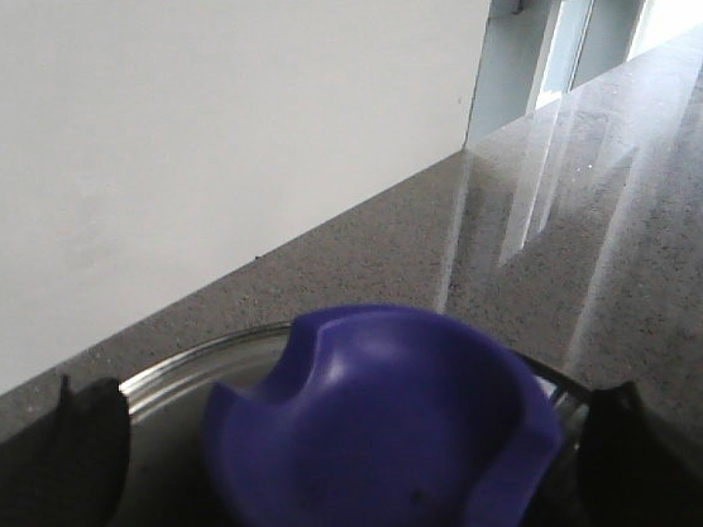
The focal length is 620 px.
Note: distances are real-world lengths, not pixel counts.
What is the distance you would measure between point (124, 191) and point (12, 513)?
317 millimetres

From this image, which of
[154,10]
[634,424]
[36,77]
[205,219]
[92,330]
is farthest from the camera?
[205,219]

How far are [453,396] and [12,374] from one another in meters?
0.323

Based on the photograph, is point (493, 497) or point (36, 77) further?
point (36, 77)

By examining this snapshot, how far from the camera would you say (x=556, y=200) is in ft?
2.082

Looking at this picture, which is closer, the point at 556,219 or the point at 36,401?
the point at 36,401

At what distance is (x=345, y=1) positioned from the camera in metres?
0.454

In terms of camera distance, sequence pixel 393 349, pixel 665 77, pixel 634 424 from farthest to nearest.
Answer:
1. pixel 665 77
2. pixel 393 349
3. pixel 634 424

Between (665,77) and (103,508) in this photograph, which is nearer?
(103,508)

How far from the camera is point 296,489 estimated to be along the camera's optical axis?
0.333ft

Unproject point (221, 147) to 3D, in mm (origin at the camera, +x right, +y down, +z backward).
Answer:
(-86, -77, -414)

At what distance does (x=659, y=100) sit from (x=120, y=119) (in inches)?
34.58

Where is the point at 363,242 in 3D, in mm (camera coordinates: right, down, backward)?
(10, -18, -531)

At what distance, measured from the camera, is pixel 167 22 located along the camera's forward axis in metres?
0.343

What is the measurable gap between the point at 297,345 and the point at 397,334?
0.020 meters

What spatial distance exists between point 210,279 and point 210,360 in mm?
274

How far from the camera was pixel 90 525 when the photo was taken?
0.307 feet

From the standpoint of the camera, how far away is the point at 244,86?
16.06 inches

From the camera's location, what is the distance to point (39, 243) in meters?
0.339

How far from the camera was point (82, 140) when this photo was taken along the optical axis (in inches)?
13.09

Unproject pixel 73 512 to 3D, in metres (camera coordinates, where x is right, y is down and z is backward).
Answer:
(-0.038, 0.034, -0.088)

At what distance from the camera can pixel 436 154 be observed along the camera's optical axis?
2.222ft

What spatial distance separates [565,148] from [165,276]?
0.533 metres
